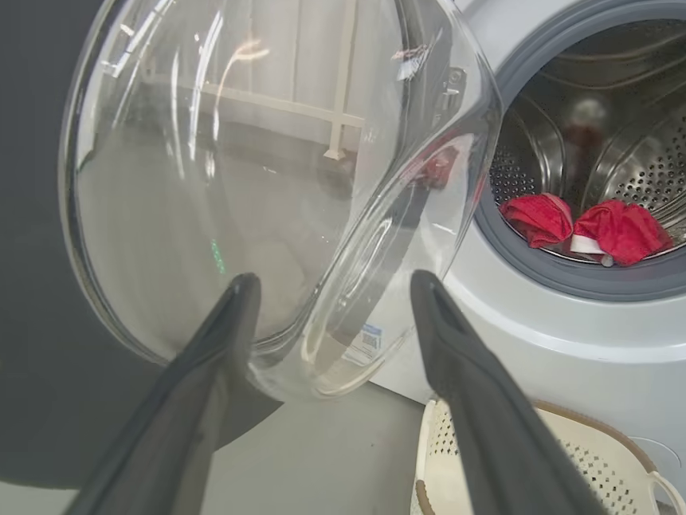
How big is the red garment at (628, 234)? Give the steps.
Actual size ≈ 9.3 cm
Endpoints: (591, 209), (654, 252)
Size in the image = √((654 − 591)² + (252 − 209)²) = 76 px
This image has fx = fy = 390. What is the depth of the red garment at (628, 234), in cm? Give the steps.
Depth = focal length × actual size / size in the image = 390 × 9.3 / 76 = 47.7 cm
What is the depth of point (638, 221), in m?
0.498
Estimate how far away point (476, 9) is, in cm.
40.7
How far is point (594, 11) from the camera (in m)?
0.376
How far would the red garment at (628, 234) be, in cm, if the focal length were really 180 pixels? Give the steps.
Depth = focal length × actual size / size in the image = 180 × 9.3 / 76 = 22.0 cm
